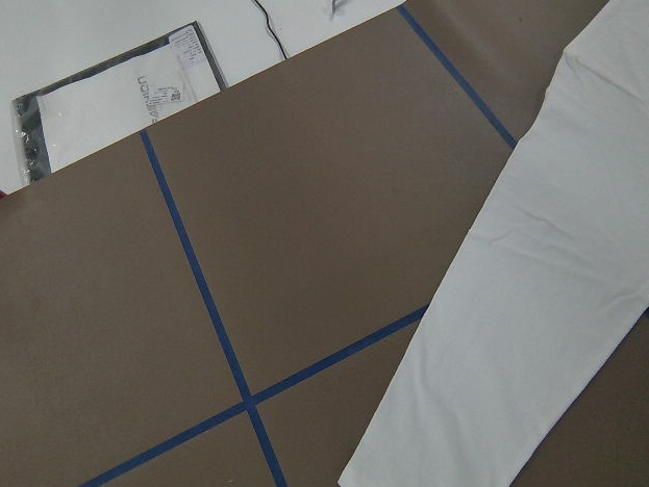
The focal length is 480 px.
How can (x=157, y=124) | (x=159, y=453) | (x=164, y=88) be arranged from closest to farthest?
(x=159, y=453), (x=157, y=124), (x=164, y=88)

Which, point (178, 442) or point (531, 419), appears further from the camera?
point (178, 442)

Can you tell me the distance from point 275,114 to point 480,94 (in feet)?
0.866

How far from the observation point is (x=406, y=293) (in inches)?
20.62

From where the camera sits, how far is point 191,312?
54.9 cm

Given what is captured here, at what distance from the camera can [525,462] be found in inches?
17.54

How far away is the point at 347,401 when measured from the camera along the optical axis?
1.604ft

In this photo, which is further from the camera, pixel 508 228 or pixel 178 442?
pixel 508 228

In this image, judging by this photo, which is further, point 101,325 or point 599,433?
point 101,325

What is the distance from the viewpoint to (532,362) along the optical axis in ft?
1.569

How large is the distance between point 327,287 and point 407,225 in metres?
0.117

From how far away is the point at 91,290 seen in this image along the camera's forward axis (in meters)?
0.577

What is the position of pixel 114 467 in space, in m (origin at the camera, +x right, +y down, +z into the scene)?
(-0.216, 0.231, 0.494)

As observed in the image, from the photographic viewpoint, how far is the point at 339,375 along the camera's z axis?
50.0cm

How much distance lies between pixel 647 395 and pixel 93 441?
0.554 m

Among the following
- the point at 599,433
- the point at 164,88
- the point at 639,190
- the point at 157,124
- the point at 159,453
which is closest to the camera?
the point at 599,433

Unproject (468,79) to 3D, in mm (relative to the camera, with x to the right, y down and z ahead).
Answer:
(184, -210, 621)

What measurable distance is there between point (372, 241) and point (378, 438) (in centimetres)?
20.9

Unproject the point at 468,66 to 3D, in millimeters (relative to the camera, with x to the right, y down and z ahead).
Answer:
(186, -230, 630)

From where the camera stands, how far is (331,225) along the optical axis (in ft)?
1.863

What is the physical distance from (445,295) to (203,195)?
317mm

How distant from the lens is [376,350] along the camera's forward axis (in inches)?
19.88

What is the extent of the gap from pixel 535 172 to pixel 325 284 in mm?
274
